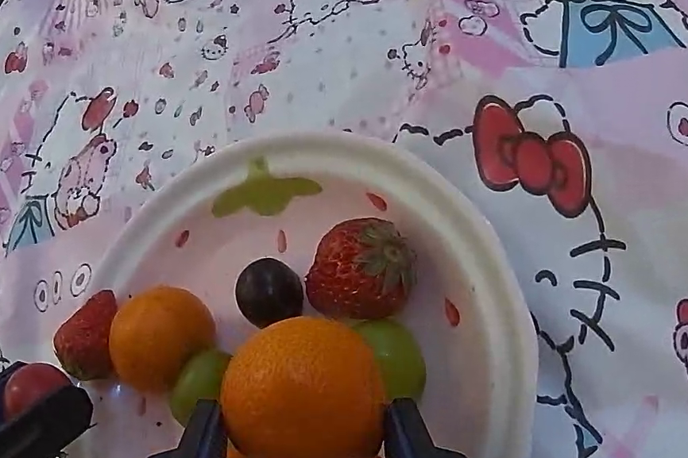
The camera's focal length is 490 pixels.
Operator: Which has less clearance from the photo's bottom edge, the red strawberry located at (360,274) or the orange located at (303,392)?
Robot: The orange.
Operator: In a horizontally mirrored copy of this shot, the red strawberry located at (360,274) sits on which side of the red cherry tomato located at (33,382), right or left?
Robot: Left.
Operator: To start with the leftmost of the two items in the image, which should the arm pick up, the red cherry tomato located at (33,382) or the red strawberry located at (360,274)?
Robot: The red cherry tomato.
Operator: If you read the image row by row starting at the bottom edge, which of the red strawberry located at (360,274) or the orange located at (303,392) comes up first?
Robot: The orange.
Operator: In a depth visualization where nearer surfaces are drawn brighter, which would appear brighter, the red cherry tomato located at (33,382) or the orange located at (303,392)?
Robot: The orange.
